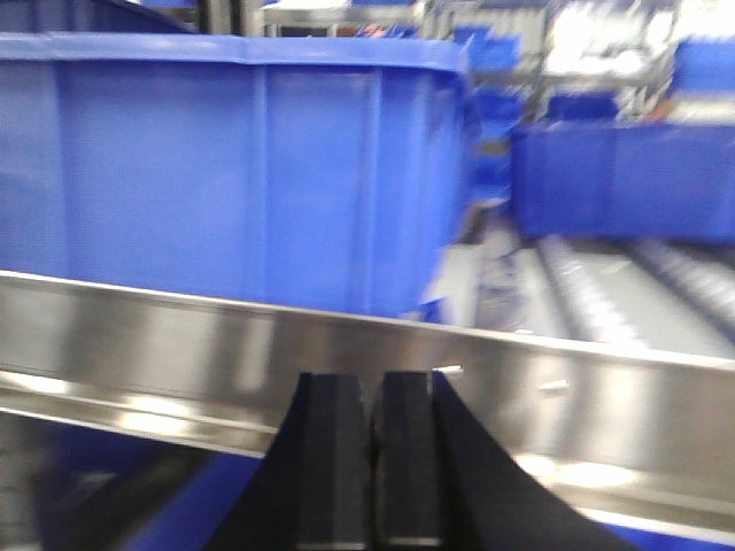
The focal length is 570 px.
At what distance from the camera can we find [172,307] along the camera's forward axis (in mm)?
357

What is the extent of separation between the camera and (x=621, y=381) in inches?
11.85

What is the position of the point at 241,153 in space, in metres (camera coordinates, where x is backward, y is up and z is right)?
(-0.340, 0.062, -0.074)

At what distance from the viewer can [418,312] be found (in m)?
0.370

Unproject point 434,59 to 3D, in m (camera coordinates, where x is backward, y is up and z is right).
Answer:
(-0.299, 0.103, 0.036)

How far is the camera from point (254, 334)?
0.348 metres

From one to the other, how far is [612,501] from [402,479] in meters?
0.287

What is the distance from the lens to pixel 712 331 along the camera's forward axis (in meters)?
0.534

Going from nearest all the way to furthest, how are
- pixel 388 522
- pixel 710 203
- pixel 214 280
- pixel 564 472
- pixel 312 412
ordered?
pixel 388 522, pixel 312 412, pixel 564 472, pixel 214 280, pixel 710 203

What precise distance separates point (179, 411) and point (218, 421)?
0.091ft

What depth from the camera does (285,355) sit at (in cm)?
34.5

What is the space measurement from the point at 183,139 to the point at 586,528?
12.86 inches

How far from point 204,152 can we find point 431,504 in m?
0.303

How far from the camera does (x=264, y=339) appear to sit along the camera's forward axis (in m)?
0.346

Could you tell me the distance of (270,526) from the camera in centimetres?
7.1

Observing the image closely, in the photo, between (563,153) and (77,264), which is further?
(563,153)

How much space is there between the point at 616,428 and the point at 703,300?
34.8 centimetres

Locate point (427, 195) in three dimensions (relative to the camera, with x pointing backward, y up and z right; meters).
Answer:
(-0.351, 0.037, 0.038)

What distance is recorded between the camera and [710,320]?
547 mm

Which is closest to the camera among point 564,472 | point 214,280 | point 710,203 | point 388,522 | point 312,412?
point 388,522

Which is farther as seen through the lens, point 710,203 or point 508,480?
point 710,203

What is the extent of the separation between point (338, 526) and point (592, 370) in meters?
0.264

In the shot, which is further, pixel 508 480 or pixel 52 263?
pixel 52 263
